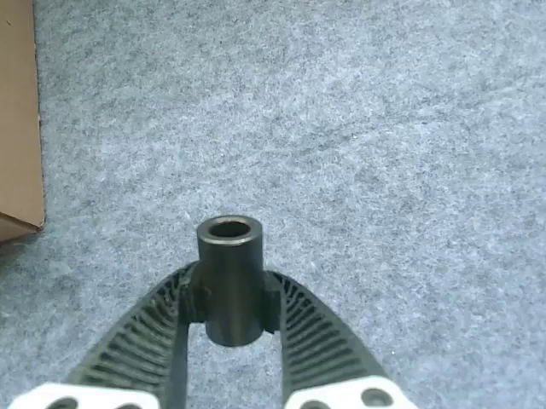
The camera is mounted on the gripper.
The black sleeve at (231, 273) has a depth from the camera of 4.1 in.
The camera's distance to the spot at pixel (17, 67) comes out to 8.1 in.
The spot at pixel (104, 187) lies at roughly 7.7 in from the camera.
Between the spot at pixel (384, 149) and the spot at pixel (254, 280), the one that lies farther from the camera is the spot at pixel (384, 149).
The segment joining the spot at pixel (223, 290) and the spot at pixel (254, 280) has a length of 0.3 in.
Judging by eye, the spot at pixel (415, 292) is 6.3 in from the camera.
The spot at pixel (223, 290) appears at a camera distance of 4.2 in.
